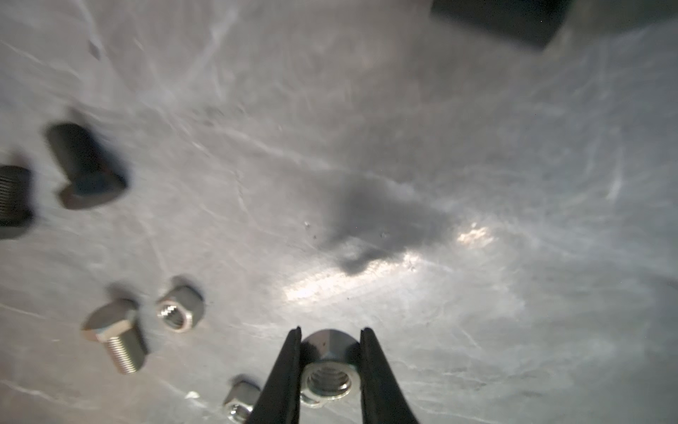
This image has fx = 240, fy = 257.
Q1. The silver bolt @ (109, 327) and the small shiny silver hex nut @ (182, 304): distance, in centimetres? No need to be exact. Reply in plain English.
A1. The small shiny silver hex nut @ (182, 304) lies at a distance from the silver bolt @ (109, 327) of about 5cm.

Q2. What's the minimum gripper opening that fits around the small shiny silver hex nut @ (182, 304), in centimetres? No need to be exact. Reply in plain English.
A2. Measured across, the small shiny silver hex nut @ (182, 304) comes to 3cm.

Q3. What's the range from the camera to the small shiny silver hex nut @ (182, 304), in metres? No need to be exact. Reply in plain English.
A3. In this image, the depth of the small shiny silver hex nut @ (182, 304) is roughly 0.14m.

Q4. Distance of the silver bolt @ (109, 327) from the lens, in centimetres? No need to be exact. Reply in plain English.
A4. From where the picture was taken, the silver bolt @ (109, 327) is about 15cm away.

